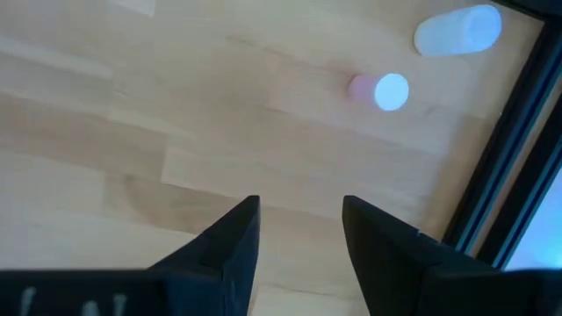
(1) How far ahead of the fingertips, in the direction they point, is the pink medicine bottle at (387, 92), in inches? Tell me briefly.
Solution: 4.7 inches more.
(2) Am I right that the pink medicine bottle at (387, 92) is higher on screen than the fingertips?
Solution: Yes.
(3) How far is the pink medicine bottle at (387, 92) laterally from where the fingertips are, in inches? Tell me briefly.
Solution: Just about 2.8 inches right.
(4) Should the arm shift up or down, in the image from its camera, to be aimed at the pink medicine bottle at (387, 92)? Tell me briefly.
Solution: Go up.
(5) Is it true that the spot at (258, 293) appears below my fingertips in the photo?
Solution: Yes.
